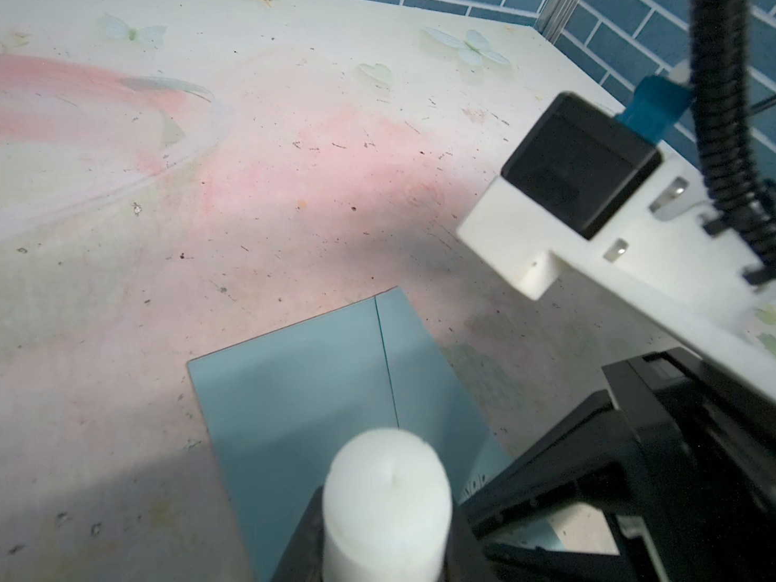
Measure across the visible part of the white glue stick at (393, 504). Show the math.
True size ≈ 2.6 cm
Opposite edges: (322, 504), (452, 504)
Size in pixels = 452 − 322 = 130 px
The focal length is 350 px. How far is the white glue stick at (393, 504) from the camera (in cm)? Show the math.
Depth = focal length × true size / size in pixels = 350 × 2.6 / 130 = 7.0 cm
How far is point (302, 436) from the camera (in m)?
0.146
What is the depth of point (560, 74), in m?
0.494
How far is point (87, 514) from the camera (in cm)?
11.5
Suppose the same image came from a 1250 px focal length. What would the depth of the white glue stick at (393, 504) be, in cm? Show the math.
Depth = focal length × true size / size in pixels = 1250 × 2.6 / 130 = 25.0 cm
